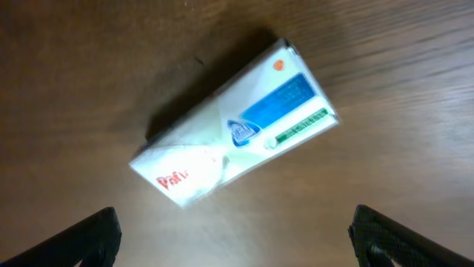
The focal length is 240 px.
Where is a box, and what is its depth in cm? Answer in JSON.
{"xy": [269, 110], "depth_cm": 12.1}
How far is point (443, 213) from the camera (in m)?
0.186
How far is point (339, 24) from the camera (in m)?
0.123
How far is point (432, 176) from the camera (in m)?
0.168
